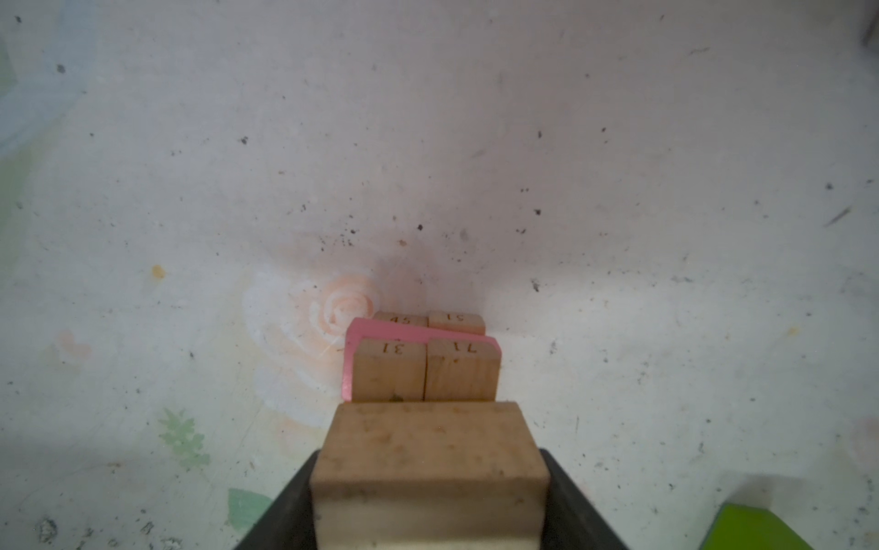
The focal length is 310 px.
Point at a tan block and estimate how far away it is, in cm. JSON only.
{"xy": [389, 369], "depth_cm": 10.3}
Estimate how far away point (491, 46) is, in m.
0.119
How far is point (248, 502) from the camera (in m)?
0.171
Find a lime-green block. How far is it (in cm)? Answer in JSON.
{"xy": [746, 528], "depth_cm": 16.0}
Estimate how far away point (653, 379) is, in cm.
15.3
